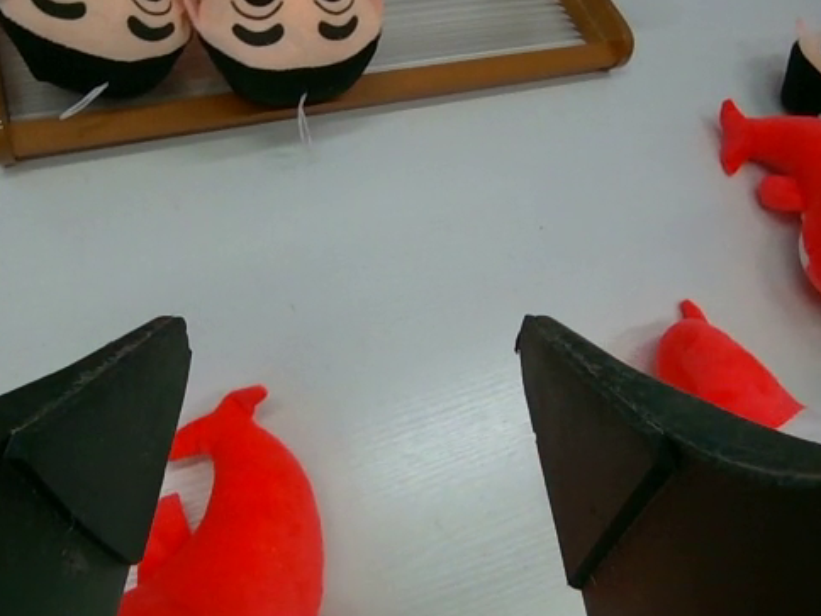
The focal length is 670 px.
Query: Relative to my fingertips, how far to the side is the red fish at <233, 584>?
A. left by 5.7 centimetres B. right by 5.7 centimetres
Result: A
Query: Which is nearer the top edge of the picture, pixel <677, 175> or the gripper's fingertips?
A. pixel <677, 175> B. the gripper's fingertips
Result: A
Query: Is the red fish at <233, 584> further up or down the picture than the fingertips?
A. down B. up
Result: A
